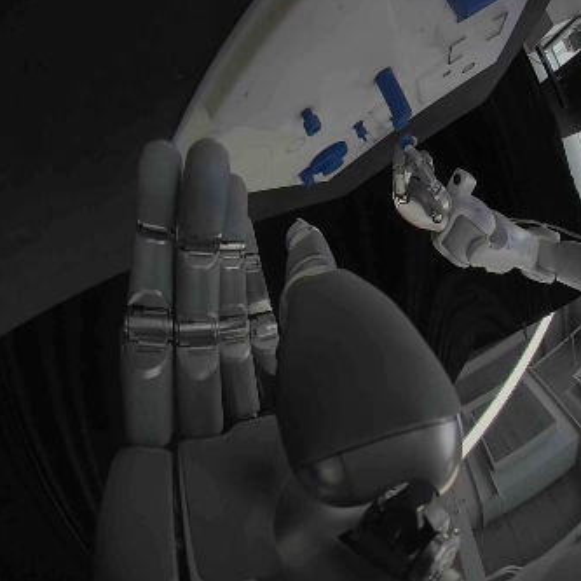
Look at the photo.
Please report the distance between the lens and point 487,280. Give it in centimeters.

~110.6 centimeters

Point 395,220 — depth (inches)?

~39.8 inches

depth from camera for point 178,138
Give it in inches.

~5.0 inches

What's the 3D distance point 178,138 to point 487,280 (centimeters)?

~159.5 centimeters

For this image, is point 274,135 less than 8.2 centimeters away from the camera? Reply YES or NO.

NO

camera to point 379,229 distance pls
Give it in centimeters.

~101.7 centimeters

